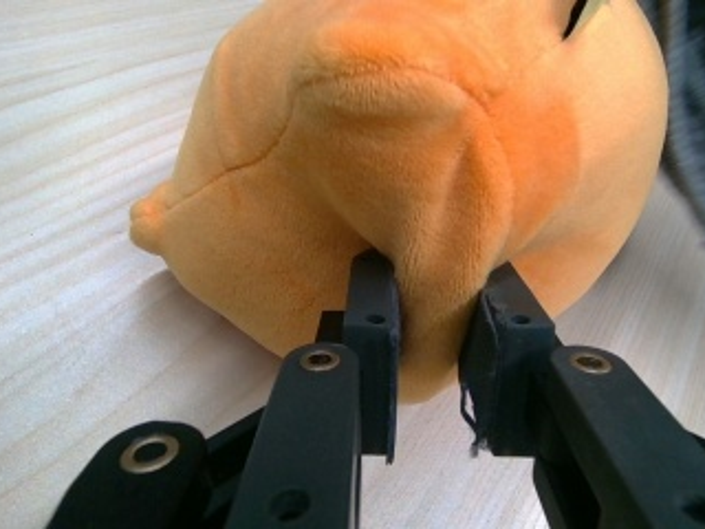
Which one is more in the foreground, the spot at <159, 188> or the spot at <203, 120>?
=> spot at <203, 120>
Depth estimate for the spot at <626, 292>, please. In mm, please. A rough figure will do.
=> 224
What is the distance between the spot at <159, 188> and the spot at <146, 179>, measured point to point, in mm? A rough figure will do.
=> 42
